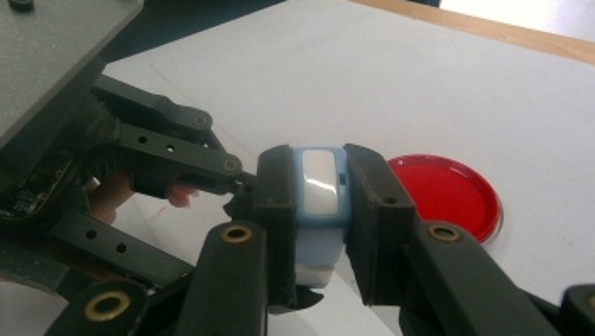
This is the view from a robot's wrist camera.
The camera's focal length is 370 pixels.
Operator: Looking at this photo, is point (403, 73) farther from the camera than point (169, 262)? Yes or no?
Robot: Yes.
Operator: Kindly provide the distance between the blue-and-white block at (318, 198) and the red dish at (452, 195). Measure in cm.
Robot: 15.7
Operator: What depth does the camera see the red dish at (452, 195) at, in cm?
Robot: 22.2
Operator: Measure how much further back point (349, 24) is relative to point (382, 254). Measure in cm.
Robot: 38.4
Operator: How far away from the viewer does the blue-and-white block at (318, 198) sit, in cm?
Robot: 9.1
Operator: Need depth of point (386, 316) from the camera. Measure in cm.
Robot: 18.4
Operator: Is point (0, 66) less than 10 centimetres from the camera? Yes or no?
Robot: Yes.
